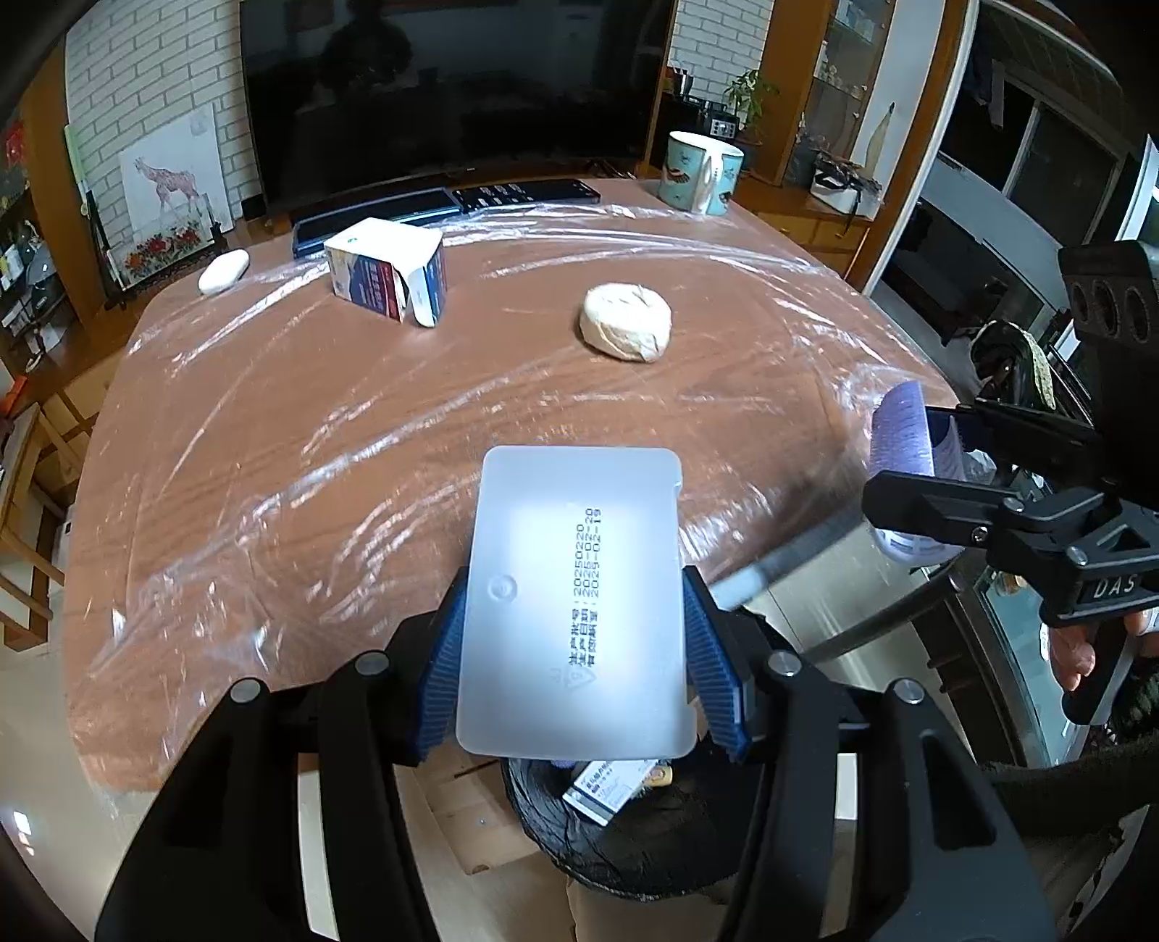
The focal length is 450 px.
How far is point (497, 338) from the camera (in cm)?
25.3
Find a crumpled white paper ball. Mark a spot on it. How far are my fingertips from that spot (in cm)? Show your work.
Where the fingertips would meet: pixel (574, 589), depth ≈ 13.1 cm
Crumpled white paper ball: pixel (627, 323), depth ≈ 23.6 cm
Ahead = object depth - fingertip depth = 23.6 - 13.1 = 10.5 cm
Right of the fingertips ≈ 2.9 cm
Down from the fingertips ≈ -11.8 cm
Total distance = sqrt(ahead^2 + right^2 + down^2) = sqrt(10.5^2 + 2.9^2 + (-11.8)^2) = 16.1 cm
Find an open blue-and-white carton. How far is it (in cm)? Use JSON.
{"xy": [388, 272], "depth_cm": 22.9}
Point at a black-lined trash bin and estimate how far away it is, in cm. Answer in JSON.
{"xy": [624, 834], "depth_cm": 29.7}
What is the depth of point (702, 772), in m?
0.371
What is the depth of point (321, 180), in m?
0.878
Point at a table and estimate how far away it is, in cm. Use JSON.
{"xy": [290, 450], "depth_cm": 19.4}
